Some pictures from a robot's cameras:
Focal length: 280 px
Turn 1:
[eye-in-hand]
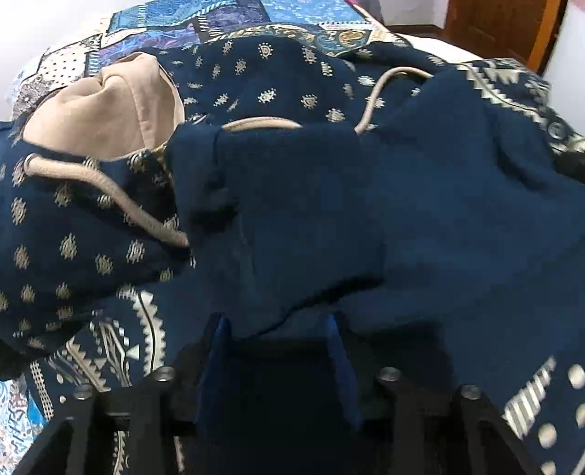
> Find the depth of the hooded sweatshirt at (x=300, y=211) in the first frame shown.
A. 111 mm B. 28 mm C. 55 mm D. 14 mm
A
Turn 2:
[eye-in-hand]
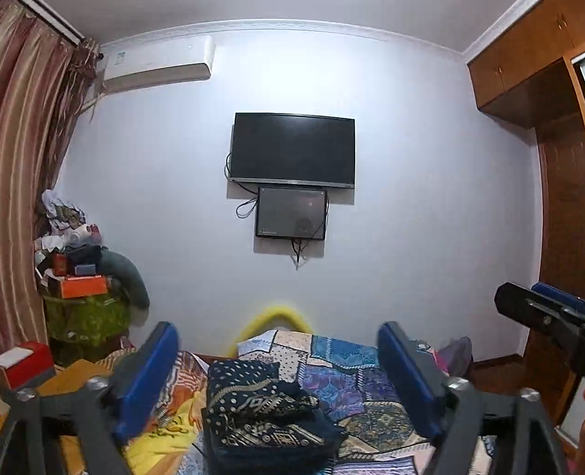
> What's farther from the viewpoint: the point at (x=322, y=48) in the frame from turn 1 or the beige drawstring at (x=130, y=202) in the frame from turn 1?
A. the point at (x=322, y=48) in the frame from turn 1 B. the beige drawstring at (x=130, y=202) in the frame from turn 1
A
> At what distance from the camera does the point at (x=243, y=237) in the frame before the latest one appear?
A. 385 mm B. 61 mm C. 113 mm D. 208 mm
C
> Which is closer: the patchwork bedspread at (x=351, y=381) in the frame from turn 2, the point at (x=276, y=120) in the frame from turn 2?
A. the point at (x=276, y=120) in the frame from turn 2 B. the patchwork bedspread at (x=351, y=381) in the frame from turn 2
B
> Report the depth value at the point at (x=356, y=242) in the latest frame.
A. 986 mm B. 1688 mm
B
